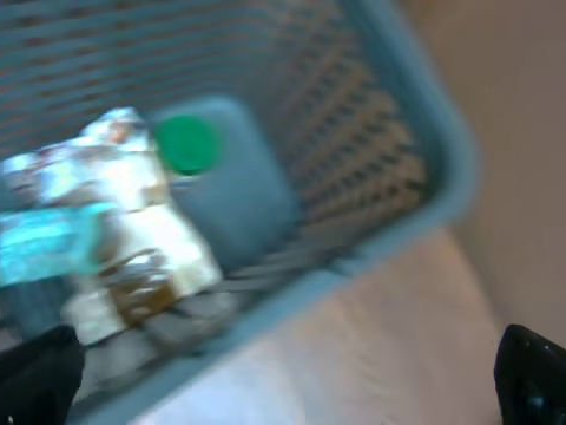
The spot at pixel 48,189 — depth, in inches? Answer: 15.7 in
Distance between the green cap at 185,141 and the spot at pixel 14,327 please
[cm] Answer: 25.7 cm
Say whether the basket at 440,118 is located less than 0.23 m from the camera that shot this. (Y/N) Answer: N
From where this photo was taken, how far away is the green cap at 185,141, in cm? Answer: 41.5 cm
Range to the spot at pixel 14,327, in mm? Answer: 372 mm
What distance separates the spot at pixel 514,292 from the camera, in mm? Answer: 632 mm
